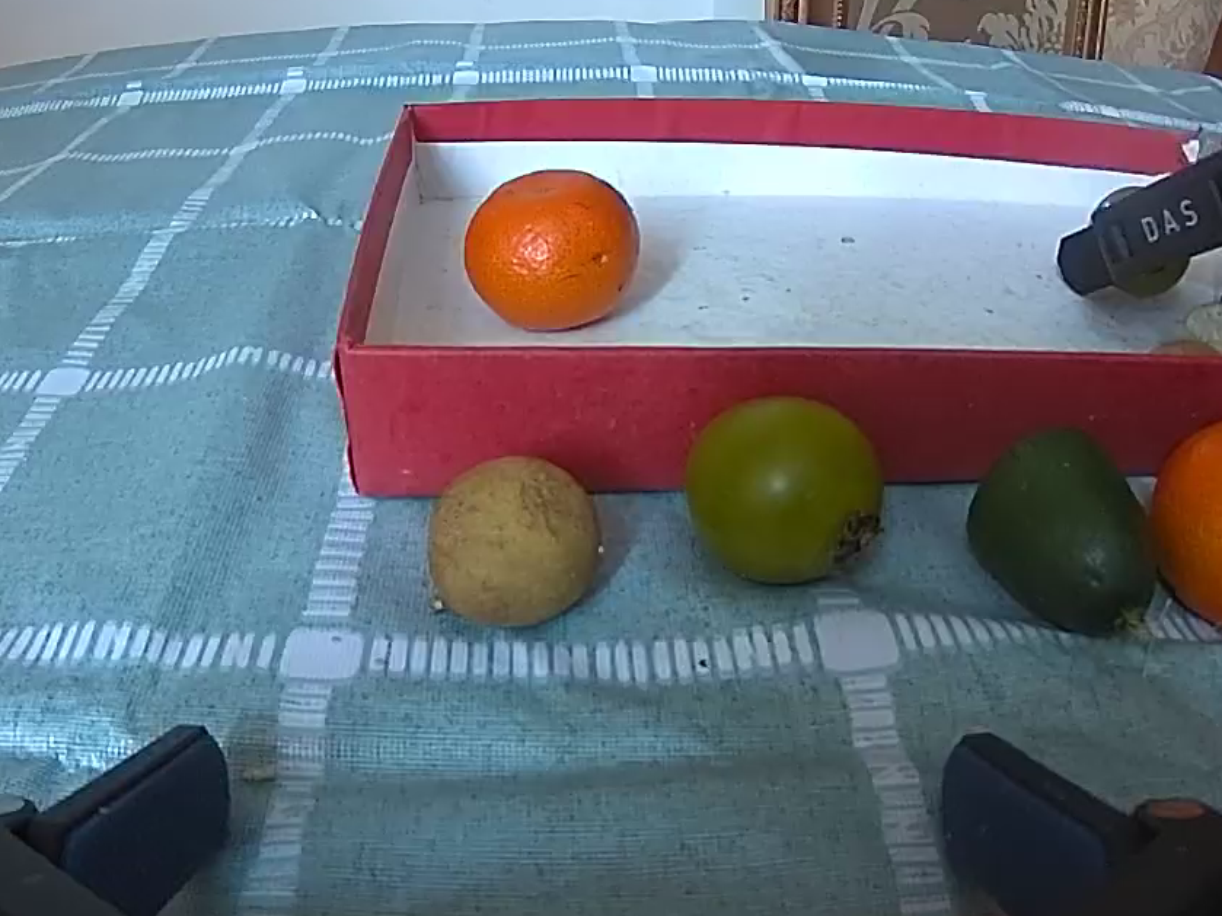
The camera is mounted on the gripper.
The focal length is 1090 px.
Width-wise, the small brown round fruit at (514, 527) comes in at 1.1 inches.
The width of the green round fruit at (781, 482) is 1.3 inches.
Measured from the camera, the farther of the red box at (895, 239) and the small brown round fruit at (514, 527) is the red box.
